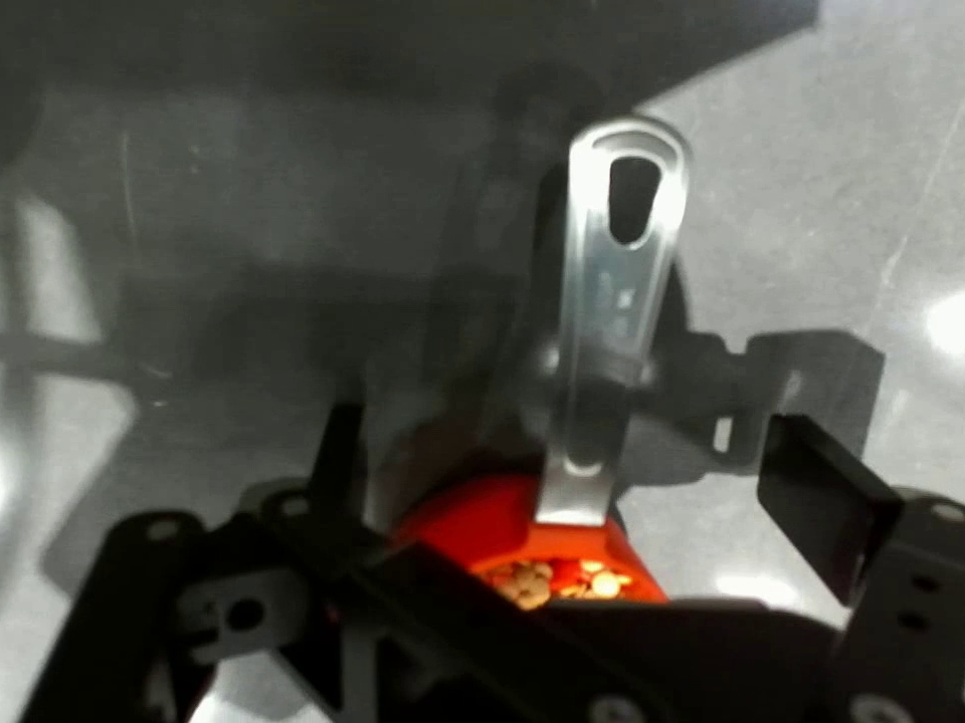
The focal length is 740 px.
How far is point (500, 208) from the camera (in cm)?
14.7
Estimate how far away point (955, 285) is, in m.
0.163
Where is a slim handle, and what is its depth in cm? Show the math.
Pixel: (613, 272)
Edge pixels: (595, 525), (633, 117)
Apparent span = sqrt((633 - 595)^2 + (525 - 117)^2) = 410 px
True span: about 8.0 cm
Distance from the camera = focal length * true span / apparent span = 740 * 8.0 / 410 = 14.4 cm
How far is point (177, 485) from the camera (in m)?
0.161
